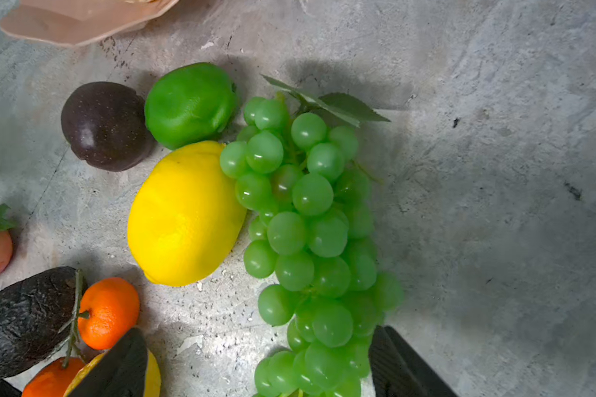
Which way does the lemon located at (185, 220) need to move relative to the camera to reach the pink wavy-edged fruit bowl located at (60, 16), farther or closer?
farther
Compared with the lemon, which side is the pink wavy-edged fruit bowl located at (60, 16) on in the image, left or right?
left
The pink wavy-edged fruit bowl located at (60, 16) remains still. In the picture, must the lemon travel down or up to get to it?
up
